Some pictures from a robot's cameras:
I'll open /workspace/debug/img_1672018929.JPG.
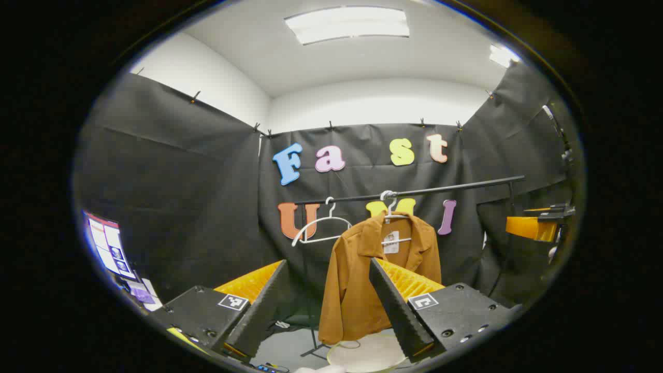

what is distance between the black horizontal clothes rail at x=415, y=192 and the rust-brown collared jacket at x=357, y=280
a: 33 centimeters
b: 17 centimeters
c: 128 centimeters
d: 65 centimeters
a
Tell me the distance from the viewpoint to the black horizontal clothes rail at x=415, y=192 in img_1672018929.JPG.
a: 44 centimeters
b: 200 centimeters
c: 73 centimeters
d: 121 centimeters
a
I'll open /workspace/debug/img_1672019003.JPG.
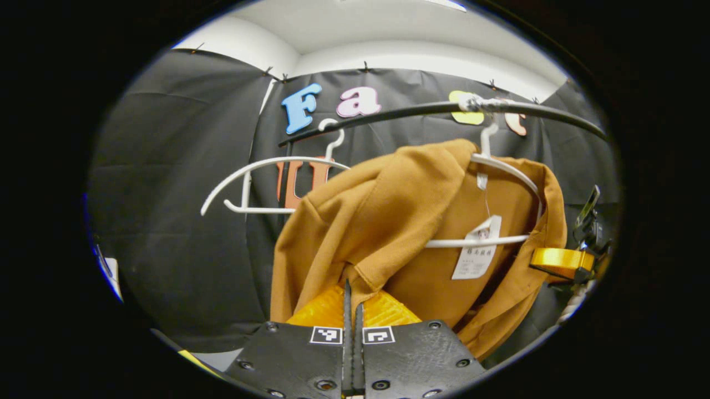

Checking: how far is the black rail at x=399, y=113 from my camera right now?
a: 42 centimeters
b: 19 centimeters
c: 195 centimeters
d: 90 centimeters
b
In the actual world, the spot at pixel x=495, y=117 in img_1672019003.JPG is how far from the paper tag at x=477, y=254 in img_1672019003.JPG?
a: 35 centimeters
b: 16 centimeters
b
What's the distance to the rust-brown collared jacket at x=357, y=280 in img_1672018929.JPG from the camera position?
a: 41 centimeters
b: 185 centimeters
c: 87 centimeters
a
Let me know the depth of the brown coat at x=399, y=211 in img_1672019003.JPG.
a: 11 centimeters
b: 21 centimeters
a
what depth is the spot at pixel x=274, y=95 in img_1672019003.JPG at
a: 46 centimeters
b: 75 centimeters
b
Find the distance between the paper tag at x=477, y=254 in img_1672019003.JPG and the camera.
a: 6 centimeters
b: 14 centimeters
b
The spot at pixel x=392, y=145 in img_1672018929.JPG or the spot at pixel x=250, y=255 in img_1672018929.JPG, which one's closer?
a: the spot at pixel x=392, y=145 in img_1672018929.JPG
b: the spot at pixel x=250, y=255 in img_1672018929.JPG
b
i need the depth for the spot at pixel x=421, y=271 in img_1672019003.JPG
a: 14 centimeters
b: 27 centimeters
a
